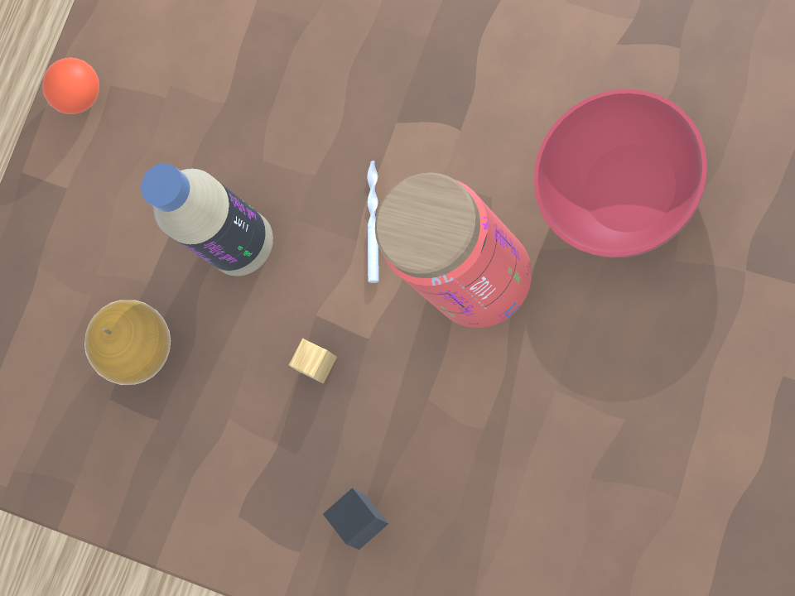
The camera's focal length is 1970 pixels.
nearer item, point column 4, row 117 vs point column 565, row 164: point column 565, row 164
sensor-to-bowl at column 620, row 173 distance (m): 1.36
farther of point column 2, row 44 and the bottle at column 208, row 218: point column 2, row 44
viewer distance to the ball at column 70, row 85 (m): 1.48
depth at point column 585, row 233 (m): 1.34
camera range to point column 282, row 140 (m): 1.45
